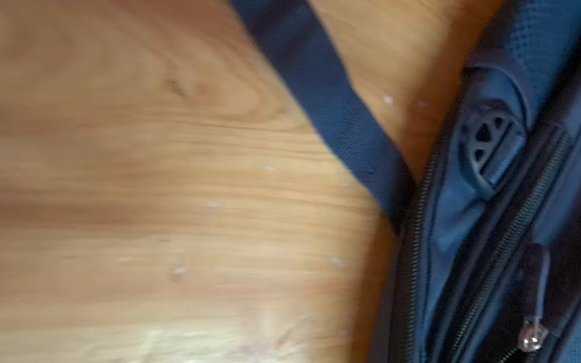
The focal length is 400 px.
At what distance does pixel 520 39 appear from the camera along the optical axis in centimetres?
15.8

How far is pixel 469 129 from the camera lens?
0.518 ft

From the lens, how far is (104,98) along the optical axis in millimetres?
144

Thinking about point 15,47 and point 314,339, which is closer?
point 15,47

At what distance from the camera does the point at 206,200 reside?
15.6cm

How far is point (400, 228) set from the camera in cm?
18.4

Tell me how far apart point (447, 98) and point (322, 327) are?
117 mm

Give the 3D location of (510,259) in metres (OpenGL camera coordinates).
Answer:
(0.098, -0.032, -0.158)

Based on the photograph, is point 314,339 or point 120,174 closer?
point 120,174

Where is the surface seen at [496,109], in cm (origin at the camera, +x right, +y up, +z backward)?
(8.8, 3.0, -15.7)

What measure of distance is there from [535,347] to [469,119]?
3.90 inches

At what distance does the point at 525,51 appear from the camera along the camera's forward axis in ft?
0.520

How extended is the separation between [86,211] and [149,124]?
0.102ft

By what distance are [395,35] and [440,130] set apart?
46 mm

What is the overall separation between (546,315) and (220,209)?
146 millimetres

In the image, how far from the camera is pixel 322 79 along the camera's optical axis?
165 mm

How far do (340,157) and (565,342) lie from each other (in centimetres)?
12.6

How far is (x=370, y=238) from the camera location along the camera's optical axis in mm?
181

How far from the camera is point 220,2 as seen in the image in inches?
5.95

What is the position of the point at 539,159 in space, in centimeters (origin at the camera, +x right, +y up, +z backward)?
(11.0, 1.0, -15.7)

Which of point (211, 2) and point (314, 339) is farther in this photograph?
point (314, 339)
